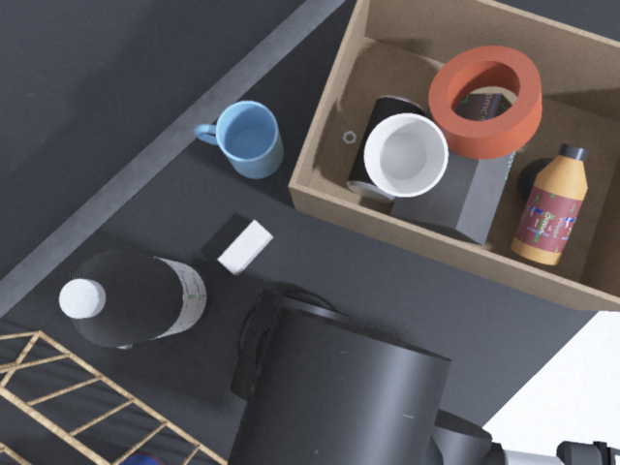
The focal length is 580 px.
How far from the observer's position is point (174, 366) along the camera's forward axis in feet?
2.45

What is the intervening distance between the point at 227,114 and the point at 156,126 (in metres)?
0.82

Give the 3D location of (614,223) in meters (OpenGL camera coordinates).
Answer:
(0.370, 0.011, -0.702)

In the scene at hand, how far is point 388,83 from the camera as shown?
77.7 cm

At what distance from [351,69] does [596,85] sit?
300mm

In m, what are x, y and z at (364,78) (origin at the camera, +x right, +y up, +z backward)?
(0.074, 0.207, -0.778)

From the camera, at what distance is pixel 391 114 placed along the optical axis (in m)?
0.70

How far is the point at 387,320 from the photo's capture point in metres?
0.75

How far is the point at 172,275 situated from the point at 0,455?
0.39m

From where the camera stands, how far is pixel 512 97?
0.77 meters

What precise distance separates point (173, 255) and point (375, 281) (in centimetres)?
26.6

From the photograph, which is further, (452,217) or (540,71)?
(540,71)

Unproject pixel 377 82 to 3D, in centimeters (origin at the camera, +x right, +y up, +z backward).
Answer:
(9.0, 20.1, -77.7)

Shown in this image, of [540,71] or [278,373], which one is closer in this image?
[278,373]

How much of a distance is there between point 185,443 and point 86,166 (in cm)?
81.6

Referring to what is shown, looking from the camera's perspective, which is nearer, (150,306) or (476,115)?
(150,306)

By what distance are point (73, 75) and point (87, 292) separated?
0.72 meters

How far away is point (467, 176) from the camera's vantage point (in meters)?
0.65

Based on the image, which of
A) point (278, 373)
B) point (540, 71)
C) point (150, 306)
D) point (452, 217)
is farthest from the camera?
point (540, 71)

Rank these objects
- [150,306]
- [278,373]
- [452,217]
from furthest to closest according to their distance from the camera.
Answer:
[452,217], [150,306], [278,373]

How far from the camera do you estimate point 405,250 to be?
0.76 metres

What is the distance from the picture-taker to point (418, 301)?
0.75 meters

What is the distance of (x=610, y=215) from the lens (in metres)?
0.72
